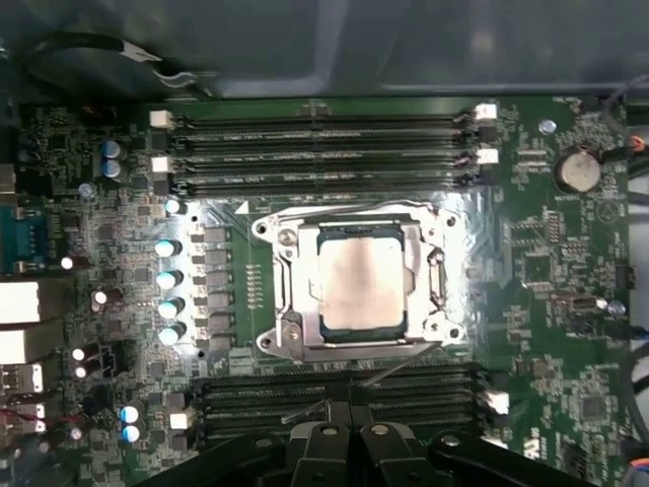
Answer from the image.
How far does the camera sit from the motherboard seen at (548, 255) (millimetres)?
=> 208 millimetres
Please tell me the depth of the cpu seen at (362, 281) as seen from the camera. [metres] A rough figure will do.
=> 0.19 metres
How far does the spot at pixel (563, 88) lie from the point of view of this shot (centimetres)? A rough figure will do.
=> 20 centimetres
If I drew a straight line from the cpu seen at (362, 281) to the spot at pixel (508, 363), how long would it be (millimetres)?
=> 90 millimetres
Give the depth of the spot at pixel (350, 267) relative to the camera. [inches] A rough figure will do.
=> 8 inches
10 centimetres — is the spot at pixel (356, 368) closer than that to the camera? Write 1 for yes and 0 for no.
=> 0
